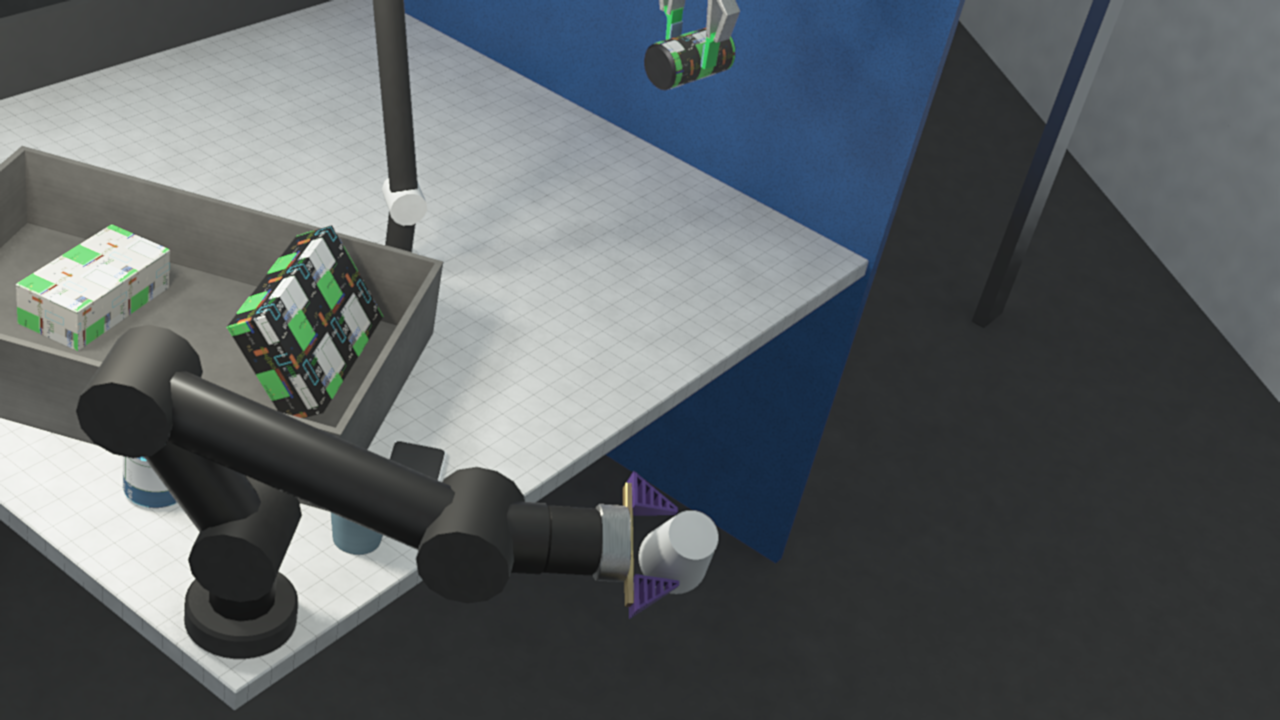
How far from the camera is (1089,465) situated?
11.334 ft

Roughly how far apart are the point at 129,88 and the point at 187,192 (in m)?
0.53

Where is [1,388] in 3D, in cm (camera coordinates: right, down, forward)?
(-75.3, 3.4, 190.8)

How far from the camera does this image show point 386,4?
2.05 metres

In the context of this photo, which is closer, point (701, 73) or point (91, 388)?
point (91, 388)

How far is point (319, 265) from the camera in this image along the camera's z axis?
207.2cm

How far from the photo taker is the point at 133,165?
2438mm

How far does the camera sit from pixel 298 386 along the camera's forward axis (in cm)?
198.5

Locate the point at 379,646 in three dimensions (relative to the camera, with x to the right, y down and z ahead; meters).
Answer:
(-0.428, 0.471, 2.659)

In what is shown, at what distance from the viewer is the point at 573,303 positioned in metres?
2.37

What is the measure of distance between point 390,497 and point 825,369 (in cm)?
134.5

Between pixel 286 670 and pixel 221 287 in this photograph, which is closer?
pixel 286 670

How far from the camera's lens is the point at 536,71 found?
2900mm

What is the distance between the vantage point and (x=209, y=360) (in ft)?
6.87

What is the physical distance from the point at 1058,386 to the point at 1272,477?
0.50 m

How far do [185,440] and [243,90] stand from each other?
1.26m

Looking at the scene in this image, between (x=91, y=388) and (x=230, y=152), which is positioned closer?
(x=91, y=388)
